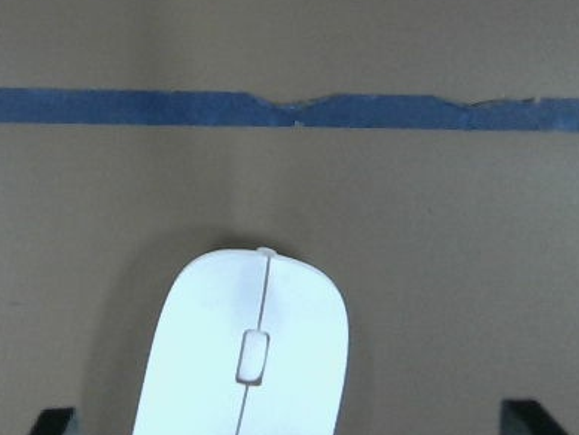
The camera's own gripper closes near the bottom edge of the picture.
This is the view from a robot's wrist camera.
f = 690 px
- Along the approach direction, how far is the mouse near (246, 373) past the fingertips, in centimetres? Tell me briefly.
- 3.6cm along the approach axis.
